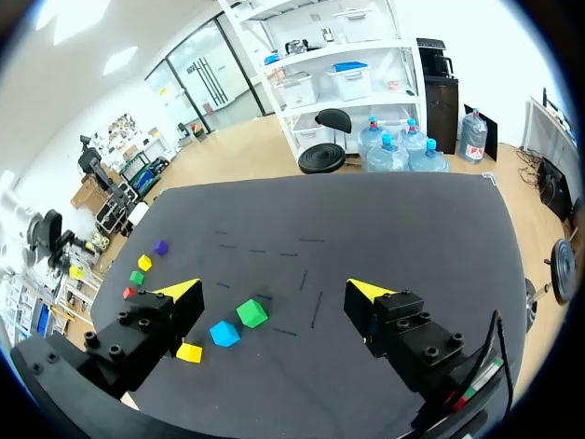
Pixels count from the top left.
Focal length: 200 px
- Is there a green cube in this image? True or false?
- True
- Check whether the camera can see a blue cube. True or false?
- True
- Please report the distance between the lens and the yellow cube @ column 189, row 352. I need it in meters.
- 0.230 metres
